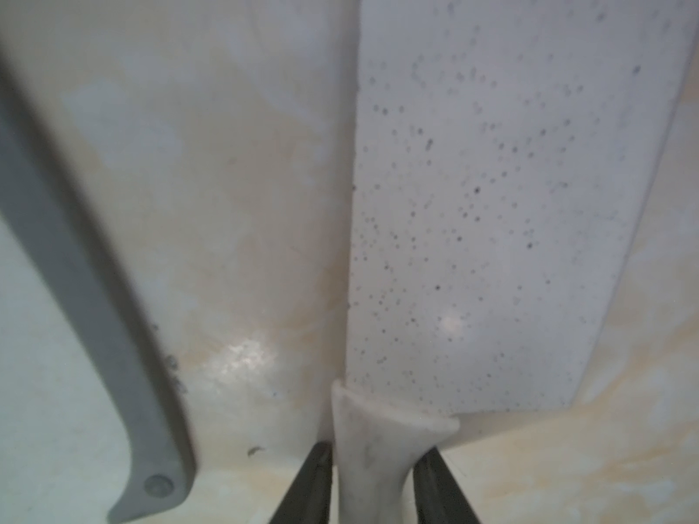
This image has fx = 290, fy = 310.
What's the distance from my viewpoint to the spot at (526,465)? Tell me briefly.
About 9.6 cm.
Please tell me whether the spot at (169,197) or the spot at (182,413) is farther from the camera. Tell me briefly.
The spot at (182,413) is the more distant one.
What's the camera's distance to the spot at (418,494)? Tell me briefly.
Somewhere near 7.6 cm.
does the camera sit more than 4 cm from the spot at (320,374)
Yes.
